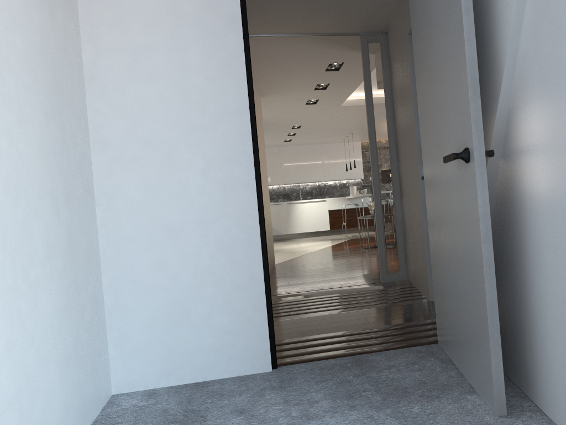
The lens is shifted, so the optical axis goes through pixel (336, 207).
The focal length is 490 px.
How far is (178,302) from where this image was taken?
2.40 m

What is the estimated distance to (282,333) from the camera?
3209 millimetres

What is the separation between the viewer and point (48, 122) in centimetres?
183

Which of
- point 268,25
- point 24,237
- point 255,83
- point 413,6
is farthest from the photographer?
point 255,83

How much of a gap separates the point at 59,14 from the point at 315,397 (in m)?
1.96

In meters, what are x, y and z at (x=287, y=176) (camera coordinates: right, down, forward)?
(-1.33, -0.85, 13.15)

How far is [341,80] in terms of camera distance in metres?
6.65

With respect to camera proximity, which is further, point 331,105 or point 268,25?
point 331,105

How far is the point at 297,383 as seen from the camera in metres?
2.28

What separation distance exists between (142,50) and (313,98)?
532cm

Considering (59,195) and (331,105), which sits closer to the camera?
(59,195)

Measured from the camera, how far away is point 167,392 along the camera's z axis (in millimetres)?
2312

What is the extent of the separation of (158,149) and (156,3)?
2.36 ft

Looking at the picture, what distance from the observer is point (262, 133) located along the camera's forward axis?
23.3ft

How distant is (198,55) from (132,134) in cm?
51

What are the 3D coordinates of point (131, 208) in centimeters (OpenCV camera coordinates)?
(-100, 1, 236)

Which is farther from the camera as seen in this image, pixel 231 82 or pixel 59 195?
pixel 231 82

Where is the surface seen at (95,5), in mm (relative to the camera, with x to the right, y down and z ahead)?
(-1159, -973, 2340)

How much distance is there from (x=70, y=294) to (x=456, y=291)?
5.28ft

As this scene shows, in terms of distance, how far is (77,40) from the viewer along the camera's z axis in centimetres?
227

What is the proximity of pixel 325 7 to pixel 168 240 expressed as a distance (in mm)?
2664

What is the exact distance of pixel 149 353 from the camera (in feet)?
7.78

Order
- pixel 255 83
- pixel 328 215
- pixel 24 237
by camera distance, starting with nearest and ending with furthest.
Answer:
pixel 24 237, pixel 255 83, pixel 328 215
